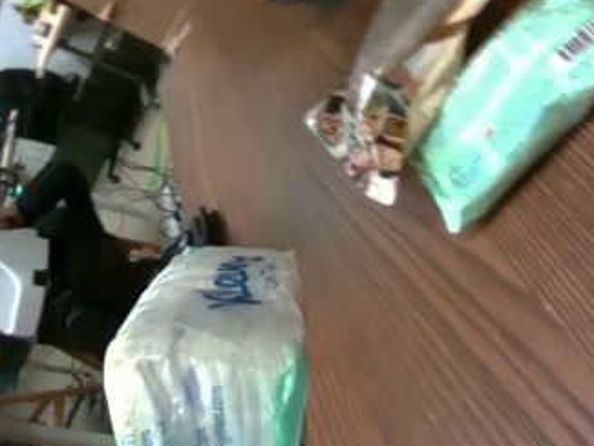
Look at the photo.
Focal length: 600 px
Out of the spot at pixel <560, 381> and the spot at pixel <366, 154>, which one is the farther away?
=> Looks like the spot at pixel <366, 154>.
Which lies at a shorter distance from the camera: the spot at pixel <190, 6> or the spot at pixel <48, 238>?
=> the spot at pixel <48, 238>
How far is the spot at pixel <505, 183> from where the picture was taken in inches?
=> 12.2 in.
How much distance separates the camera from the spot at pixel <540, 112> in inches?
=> Approximately 11.4 in.
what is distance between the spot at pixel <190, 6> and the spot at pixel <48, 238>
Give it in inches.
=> roughly 23.8 in
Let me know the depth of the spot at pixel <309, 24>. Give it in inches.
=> Approximately 22.7 in.
